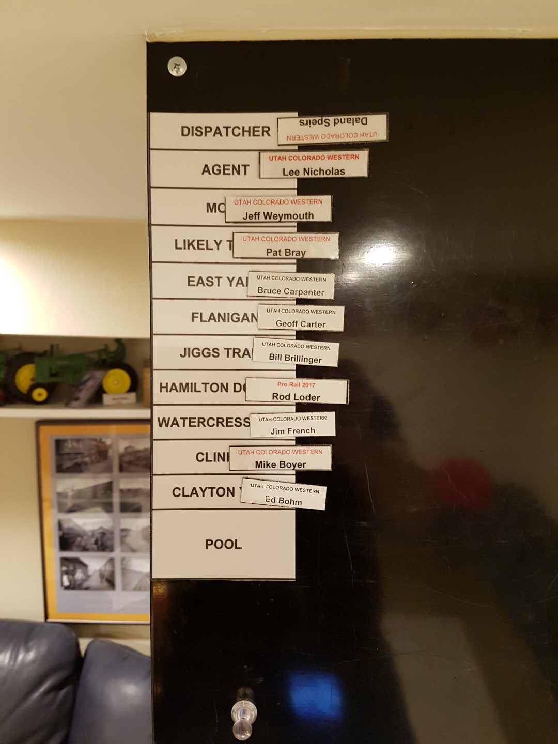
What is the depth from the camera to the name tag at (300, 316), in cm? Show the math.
Opposite edges: (257, 317), (344, 319)
Real size across the line of sight ≈ 5.0 cm
Size in the image = √((344 - 257)² + (319 - 317)²) = 87 px
Focal length ≈ 560 px
Depth = focal length × real size / size in the image = 560 × 5.0 / 87 = 32.2 cm
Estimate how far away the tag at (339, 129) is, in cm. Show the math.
Opposite edges: (277, 131), (387, 127)
Real size across the line of sight ≈ 6.3 cm
Size in the image = √((387 - 277)² + (131 - 127)²) = 110 px
Depth = focal length × real size / size in the image = 560 × 6.3 / 110 = 32.1 cm
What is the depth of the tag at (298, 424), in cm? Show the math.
Opposite edges: (249, 426), (335, 424)
Real size across the line of sight ≈ 5.1 cm
Size in the image = √((335 - 249)² + (426 - 424)²) = 86 px
Depth = focal length × real size / size in the image = 560 × 5.1 / 86 = 33.2 cm
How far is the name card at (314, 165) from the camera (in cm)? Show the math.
Opposite edges: (260, 166), (368, 163)
Real size across the line of sight ≈ 6.2 cm
Size in the image = √((368 - 260)² + (166 - 163)²) = 108 px
Depth = focal length × real size / size in the image = 560 × 6.2 / 108 = 32.1 cm
